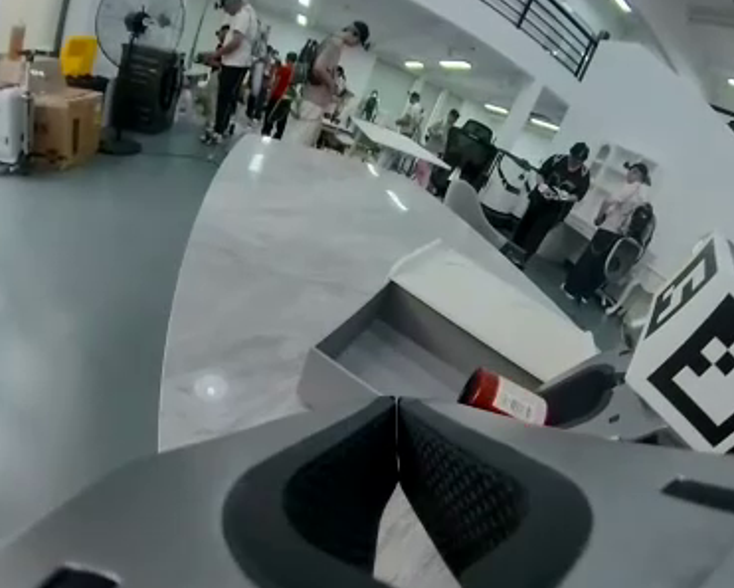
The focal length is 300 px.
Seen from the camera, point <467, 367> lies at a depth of 30 centimetres.
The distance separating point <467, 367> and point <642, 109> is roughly 502 centimetres.
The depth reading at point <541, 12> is 290 centimetres.
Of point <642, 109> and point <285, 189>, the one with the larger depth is point <642, 109>.
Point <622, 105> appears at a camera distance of 290 centimetres.
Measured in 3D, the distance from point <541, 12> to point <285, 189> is 536 centimetres.
